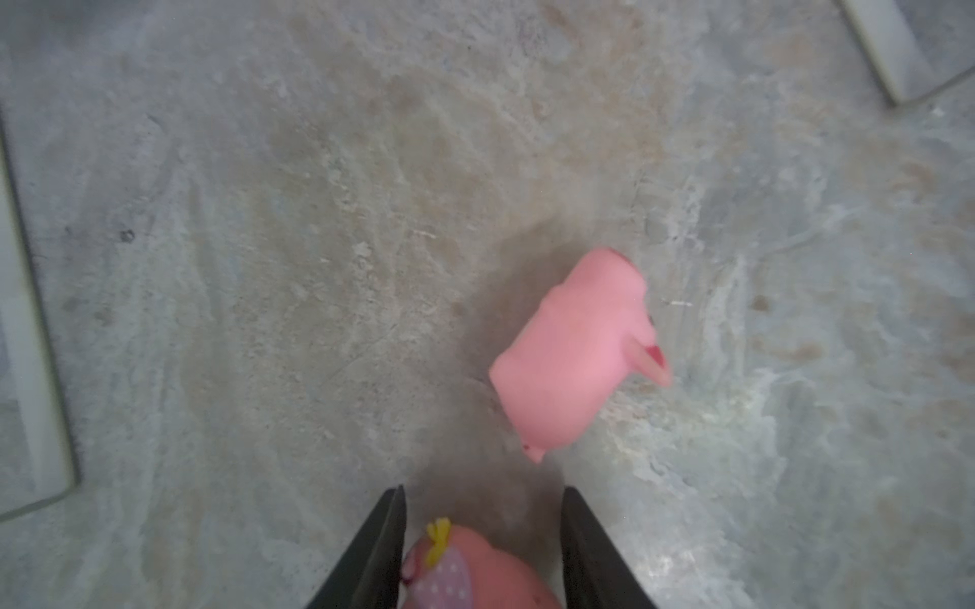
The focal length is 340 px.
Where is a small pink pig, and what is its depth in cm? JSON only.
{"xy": [587, 339], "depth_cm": 7.3}
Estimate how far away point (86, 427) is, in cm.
11.2
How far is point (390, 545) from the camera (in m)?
0.08
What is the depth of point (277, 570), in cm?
10.3
